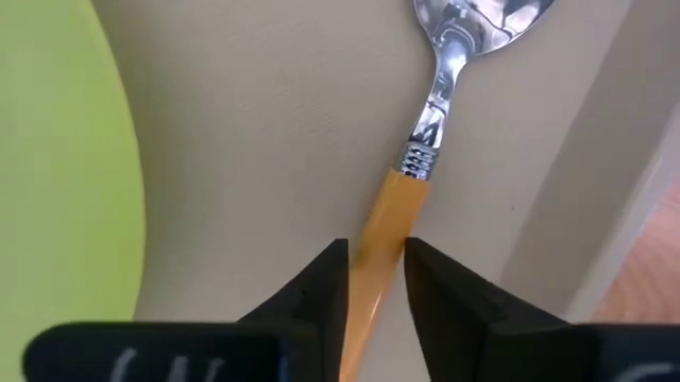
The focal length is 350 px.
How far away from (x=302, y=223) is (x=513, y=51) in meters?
0.087

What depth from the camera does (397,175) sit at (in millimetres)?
111

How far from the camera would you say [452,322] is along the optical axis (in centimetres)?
6.9

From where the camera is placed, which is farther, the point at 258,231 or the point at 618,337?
the point at 258,231

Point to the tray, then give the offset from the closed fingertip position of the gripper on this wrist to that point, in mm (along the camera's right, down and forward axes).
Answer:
(266, 138), offset (-35, -36, 1)

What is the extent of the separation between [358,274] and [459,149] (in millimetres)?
54

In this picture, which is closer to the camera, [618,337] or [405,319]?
[618,337]

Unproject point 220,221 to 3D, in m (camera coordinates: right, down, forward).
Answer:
(-0.042, 0.010, 0.117)

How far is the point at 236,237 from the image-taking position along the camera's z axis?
119 millimetres

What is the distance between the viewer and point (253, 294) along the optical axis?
12.5cm

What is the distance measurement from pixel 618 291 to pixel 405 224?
95mm

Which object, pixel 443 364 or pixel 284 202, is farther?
pixel 284 202

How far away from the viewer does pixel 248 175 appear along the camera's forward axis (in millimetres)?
114

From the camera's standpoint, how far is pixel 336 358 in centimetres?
7.7

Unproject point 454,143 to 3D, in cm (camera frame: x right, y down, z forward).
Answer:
(3.7, -1.6, 11.2)

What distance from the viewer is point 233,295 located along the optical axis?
0.125m

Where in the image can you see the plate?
(58, 149)

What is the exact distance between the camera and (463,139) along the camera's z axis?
111mm
